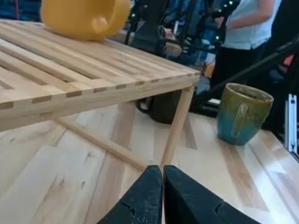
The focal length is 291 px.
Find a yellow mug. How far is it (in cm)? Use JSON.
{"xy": [84, 0], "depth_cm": 34.4}
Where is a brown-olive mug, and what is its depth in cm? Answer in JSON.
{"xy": [245, 114], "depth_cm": 61.4}
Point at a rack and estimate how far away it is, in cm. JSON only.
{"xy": [7, 71], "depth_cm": 21.4}
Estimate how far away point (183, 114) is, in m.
0.41
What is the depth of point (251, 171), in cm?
56.2
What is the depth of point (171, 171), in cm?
9.9
